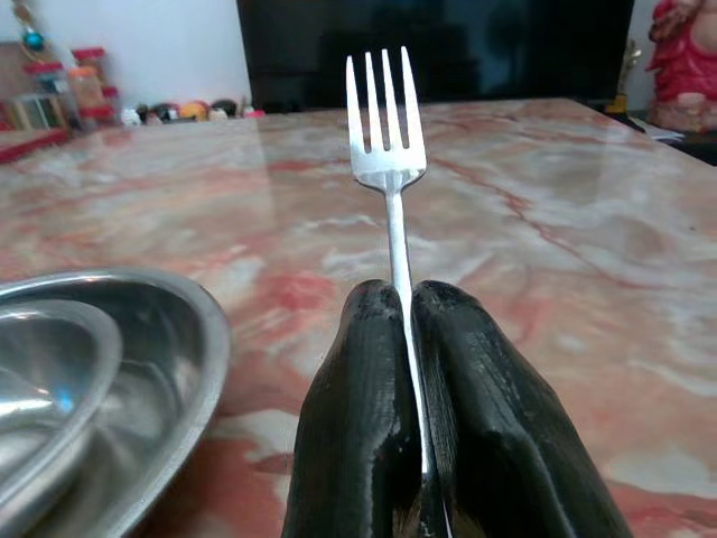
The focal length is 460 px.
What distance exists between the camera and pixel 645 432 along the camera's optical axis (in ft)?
0.55

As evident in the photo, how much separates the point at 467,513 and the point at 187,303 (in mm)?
150

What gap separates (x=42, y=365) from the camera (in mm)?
174

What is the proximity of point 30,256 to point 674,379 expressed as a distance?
0.43 metres

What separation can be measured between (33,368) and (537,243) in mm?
287

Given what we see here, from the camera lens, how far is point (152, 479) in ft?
0.37

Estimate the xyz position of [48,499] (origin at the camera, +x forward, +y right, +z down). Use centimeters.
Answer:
(12.4, -8.4, 6.4)

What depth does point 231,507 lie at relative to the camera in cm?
15.4

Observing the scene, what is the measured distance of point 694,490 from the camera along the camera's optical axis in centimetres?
14.7

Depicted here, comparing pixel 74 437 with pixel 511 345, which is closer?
pixel 511 345

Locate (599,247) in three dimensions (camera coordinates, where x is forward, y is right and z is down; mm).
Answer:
(297, 160, -11)

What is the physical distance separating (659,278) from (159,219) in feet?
1.26

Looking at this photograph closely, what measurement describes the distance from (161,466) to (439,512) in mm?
78

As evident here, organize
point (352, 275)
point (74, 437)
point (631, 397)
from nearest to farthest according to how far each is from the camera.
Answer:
point (74, 437) → point (631, 397) → point (352, 275)

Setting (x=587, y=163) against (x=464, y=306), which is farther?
(x=587, y=163)

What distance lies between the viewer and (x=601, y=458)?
15.9 cm

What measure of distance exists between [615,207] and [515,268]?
5.28 inches

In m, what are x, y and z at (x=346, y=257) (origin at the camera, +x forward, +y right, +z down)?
(0.311, -0.007, -0.004)

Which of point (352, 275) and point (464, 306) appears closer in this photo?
point (464, 306)

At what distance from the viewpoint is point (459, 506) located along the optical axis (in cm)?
6.4

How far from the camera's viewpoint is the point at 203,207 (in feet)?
1.40

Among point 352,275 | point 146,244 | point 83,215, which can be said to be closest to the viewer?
point 352,275

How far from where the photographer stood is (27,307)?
0.19 metres
